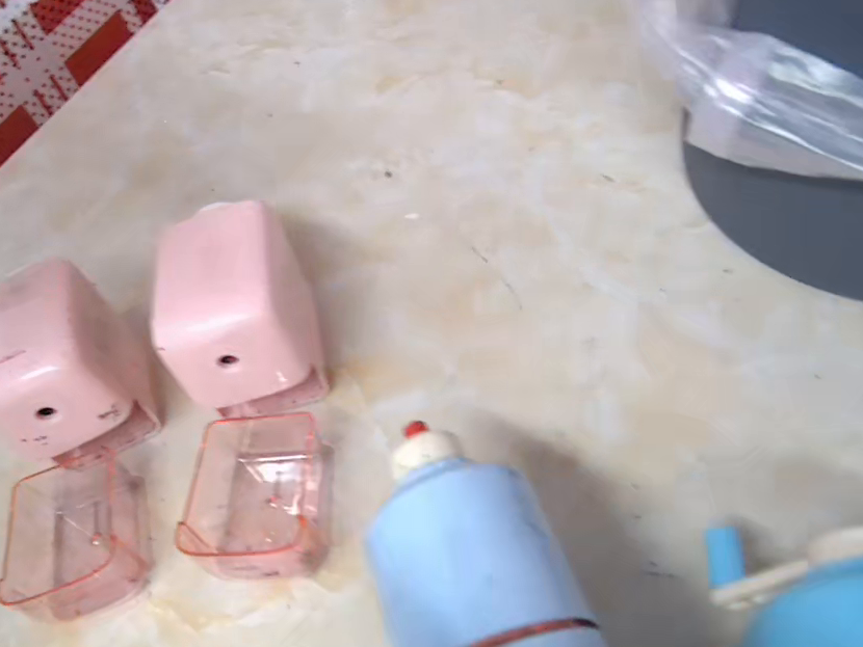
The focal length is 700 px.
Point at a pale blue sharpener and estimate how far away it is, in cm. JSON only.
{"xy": [484, 600], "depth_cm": 18.2}
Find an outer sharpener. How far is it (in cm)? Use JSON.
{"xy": [53, 355], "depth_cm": 29.0}
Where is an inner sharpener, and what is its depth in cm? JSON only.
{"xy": [234, 311], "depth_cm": 27.4}
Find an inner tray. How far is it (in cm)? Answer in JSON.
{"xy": [258, 505], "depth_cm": 31.9}
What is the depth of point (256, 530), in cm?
31.3
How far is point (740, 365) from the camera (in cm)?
28.9
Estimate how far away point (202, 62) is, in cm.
51.2
